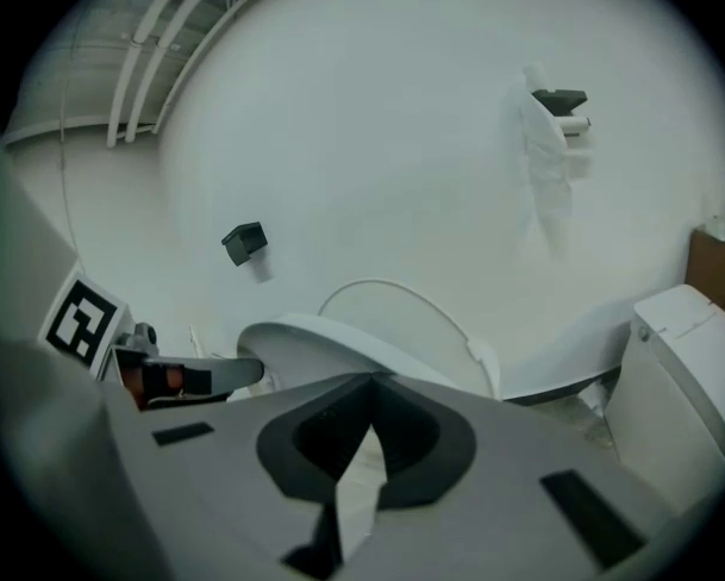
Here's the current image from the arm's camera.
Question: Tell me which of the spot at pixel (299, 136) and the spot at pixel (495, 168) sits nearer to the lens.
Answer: the spot at pixel (495, 168)

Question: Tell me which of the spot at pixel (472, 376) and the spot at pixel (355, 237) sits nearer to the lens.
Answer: the spot at pixel (472, 376)

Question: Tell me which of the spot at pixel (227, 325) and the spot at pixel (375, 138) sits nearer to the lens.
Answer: the spot at pixel (375, 138)

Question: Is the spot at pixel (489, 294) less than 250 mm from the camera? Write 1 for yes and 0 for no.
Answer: 0

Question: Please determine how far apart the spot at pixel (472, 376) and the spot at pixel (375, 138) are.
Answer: 596 mm

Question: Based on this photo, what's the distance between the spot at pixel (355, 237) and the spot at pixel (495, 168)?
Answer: 449 mm

